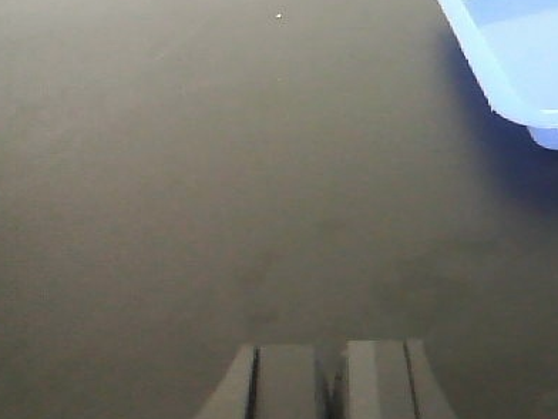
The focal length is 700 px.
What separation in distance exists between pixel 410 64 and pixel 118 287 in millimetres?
244

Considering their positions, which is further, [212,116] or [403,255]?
[212,116]

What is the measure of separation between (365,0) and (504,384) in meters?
0.395

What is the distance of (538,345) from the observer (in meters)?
0.266

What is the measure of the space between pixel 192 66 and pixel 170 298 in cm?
25.9

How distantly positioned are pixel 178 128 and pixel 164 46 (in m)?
0.146

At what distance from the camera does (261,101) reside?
47.5 centimetres

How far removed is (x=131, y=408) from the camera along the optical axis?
29.2cm

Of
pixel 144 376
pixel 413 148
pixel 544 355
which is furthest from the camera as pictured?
pixel 413 148

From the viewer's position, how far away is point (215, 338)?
312 mm

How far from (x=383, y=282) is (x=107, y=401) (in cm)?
12.8

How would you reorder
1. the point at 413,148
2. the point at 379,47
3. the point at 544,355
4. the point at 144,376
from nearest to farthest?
the point at 544,355
the point at 144,376
the point at 413,148
the point at 379,47

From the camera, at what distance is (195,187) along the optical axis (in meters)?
0.411

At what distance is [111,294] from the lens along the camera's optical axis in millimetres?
352

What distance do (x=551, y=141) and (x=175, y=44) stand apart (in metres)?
0.342

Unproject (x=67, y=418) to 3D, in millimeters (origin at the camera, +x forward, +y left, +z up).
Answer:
(296, 86, -86)

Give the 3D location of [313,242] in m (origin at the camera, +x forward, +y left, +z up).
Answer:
(0.347, -0.017, -0.017)

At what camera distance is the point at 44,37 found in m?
0.667

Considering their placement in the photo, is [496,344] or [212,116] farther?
[212,116]

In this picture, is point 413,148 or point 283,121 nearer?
point 413,148

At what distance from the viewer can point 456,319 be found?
286 millimetres

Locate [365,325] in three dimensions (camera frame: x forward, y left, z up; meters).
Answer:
(0.296, -0.037, -0.049)

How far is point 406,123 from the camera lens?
413 millimetres
